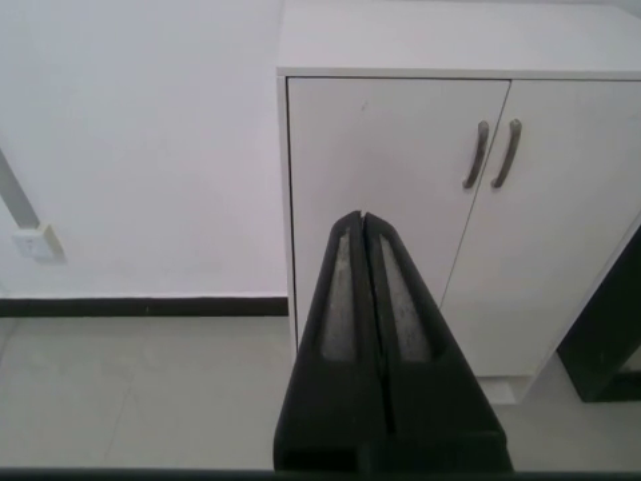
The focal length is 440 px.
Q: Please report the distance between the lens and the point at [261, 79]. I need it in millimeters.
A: It's 716 mm away.
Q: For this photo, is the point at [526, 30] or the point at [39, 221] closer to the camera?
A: The point at [526, 30] is closer.
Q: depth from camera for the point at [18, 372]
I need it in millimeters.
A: 994 mm, roughly.
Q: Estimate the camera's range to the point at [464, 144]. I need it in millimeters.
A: 505 mm from the camera.
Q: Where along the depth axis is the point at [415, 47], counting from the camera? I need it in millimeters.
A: Depth: 485 mm.
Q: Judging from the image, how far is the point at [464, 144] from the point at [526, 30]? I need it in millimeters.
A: I get 186 mm.
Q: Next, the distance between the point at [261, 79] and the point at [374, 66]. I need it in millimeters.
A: The distance is about 327 mm.
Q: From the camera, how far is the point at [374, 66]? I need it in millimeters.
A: About 440 mm.
